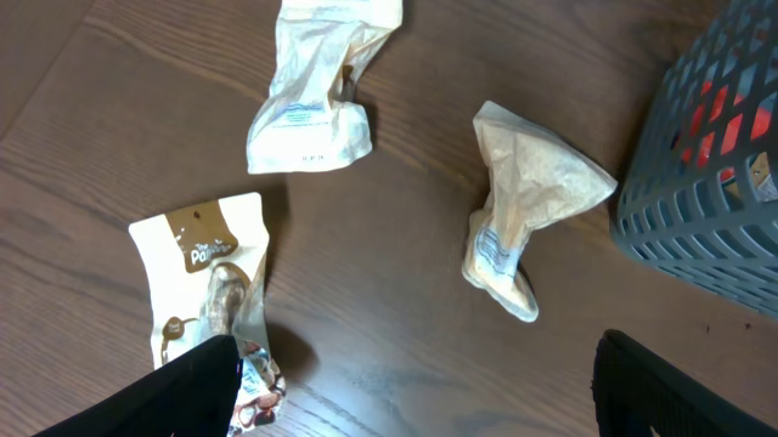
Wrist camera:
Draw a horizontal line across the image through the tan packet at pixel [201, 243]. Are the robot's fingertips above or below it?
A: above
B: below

B

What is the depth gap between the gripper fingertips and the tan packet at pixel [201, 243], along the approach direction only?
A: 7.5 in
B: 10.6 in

B

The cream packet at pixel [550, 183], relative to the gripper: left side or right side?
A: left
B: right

B

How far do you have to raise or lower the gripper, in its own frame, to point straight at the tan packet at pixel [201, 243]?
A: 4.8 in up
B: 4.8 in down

B

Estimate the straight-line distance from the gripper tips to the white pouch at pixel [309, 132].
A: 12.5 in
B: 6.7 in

A

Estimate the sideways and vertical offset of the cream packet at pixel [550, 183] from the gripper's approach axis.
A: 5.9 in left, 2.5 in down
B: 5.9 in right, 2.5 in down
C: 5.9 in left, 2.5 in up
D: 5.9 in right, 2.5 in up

B

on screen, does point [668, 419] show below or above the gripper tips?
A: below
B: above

A

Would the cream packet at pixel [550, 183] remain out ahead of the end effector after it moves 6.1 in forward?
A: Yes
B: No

A

